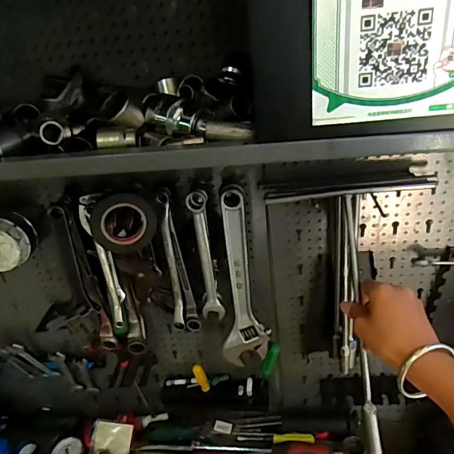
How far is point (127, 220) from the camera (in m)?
0.517
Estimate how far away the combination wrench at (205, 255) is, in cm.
58.2
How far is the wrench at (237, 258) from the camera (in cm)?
60.0
